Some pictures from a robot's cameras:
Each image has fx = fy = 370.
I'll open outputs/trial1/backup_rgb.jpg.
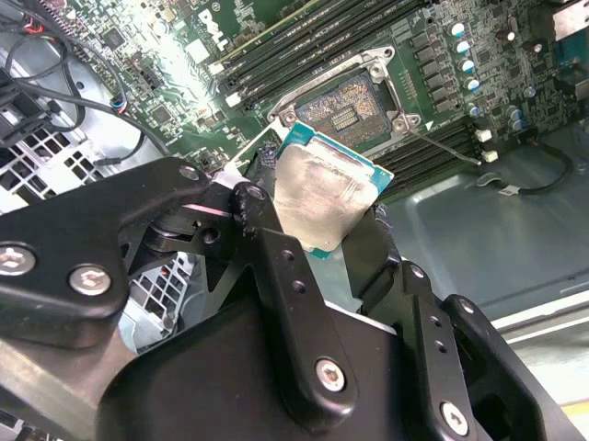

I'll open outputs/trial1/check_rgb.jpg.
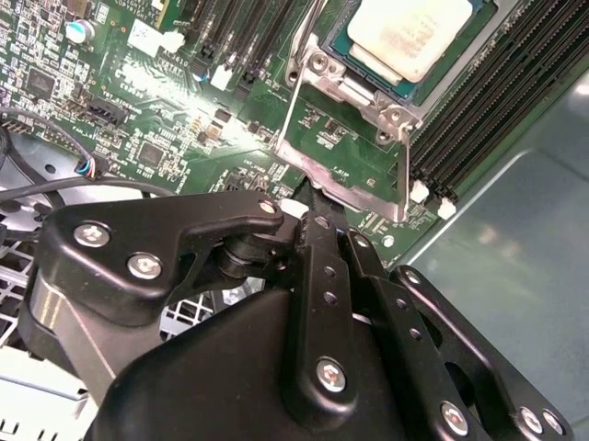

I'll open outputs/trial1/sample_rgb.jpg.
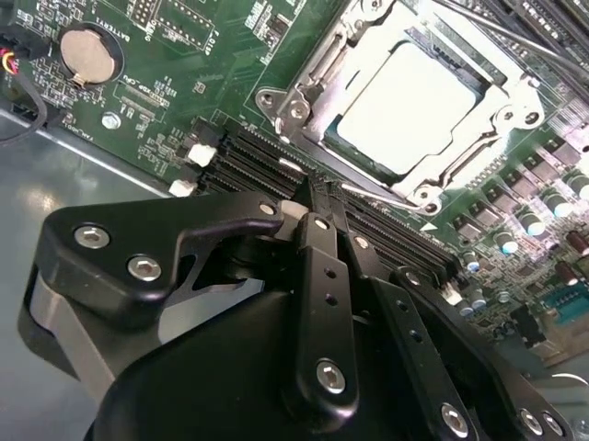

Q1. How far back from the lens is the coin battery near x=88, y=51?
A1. approximately 13.6 cm

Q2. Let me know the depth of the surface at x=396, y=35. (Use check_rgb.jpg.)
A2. approximately 15.8 cm

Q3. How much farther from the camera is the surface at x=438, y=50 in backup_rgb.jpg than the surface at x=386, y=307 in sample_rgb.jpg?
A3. 16.2 cm

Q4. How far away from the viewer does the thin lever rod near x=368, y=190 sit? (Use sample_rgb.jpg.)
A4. approximately 17.4 cm

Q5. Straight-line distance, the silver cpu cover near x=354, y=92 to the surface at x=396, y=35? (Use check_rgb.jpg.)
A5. approximately 3.0 cm

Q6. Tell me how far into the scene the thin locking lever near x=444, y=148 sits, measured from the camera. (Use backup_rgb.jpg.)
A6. approximately 29.1 cm

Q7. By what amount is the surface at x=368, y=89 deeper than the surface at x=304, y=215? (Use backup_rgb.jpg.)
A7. approximately 11.9 cm

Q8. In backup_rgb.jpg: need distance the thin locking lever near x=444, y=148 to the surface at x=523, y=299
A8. approximately 13.4 cm

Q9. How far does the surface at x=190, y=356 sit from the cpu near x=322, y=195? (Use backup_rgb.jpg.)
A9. approximately 9.3 cm

